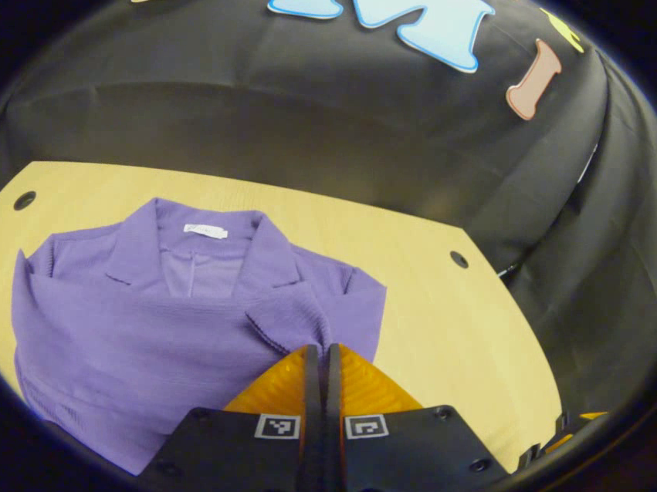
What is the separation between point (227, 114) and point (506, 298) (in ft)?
2.38

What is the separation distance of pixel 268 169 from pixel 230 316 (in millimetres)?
322

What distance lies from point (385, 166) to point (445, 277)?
0.887 ft

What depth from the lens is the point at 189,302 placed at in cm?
20.2

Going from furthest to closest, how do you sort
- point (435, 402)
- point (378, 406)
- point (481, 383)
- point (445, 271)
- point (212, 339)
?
point (445, 271) > point (481, 383) > point (435, 402) > point (212, 339) > point (378, 406)

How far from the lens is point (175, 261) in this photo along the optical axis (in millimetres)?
243

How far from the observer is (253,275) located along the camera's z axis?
0.858 ft

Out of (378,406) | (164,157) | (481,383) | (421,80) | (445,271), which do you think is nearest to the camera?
(378,406)

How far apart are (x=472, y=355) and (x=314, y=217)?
0.38 m

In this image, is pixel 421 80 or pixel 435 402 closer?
pixel 435 402

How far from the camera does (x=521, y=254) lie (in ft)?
2.11

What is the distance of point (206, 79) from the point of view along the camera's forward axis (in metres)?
0.27

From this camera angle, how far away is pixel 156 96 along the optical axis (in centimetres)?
26.7

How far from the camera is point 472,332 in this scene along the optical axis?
34.1 centimetres

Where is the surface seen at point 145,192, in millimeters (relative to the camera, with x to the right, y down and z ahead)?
(-299, -98, 314)

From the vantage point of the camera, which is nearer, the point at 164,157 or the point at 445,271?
the point at 164,157

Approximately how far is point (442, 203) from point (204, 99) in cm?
57.2

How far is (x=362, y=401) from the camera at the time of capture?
0.268 ft

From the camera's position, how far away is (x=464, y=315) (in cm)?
36.9

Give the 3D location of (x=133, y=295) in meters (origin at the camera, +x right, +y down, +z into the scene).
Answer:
(-0.189, 0.056, 0.180)

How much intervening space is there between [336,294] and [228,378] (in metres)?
0.16

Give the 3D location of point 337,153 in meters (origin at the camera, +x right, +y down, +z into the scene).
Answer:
(0.017, -0.190, 0.419)
